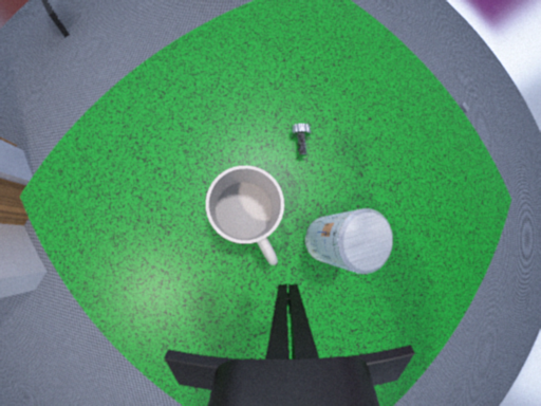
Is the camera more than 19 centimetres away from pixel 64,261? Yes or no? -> yes
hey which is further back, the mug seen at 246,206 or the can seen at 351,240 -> the mug
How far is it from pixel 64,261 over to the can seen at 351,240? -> about 42.6 centimetres
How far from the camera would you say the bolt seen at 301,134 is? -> about 33.1 centimetres
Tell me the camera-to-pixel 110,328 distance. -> about 27.2 centimetres
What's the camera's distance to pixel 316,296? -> about 32.3 centimetres
